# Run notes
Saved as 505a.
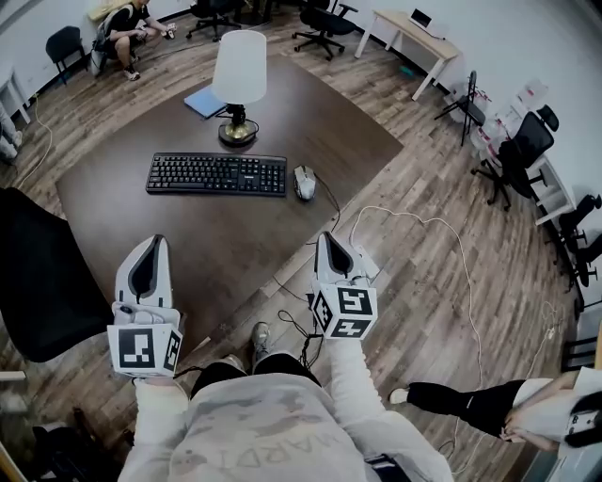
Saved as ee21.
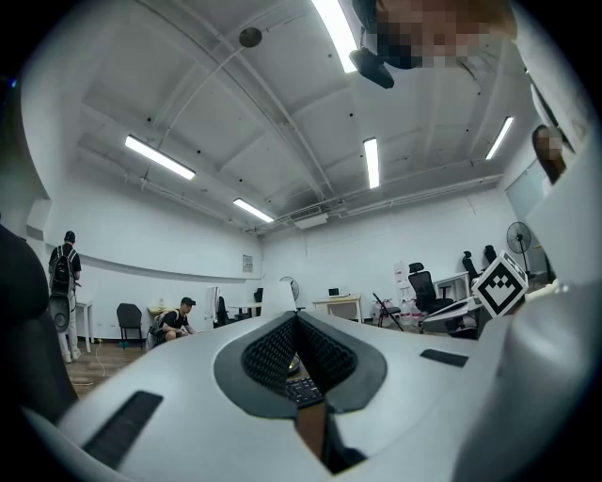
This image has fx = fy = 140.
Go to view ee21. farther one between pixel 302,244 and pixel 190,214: Pixel 302,244.
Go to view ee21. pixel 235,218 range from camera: 4.19 meters.
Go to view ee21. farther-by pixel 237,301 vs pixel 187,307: 2.44 meters.
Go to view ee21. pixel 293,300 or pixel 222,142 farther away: Pixel 222,142.
